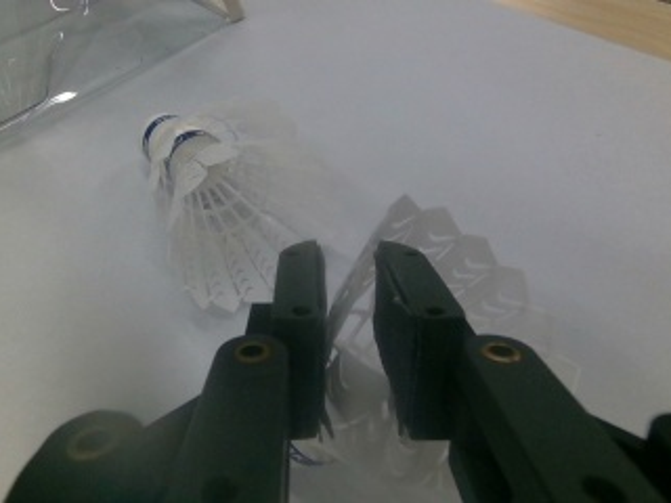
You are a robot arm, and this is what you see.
1. How far apart, point to point, are the white shuttlecock @ (210,210) and the spot at pixel (311,453)? I need it in cm.
About 10.8cm apart.
2. So is the white shuttlecock @ (210,210) further from the camera than 30cm, would you say? (Y/N)
N
3. What's the depth of the spot at pixel (424,221) in this frame? I need it in cm.
Its depth is about 18.7cm.
4. Tell me how far into the scene the spot at pixel (162,175) sits, measured from the camera. I need it in cm.
About 18.7cm.
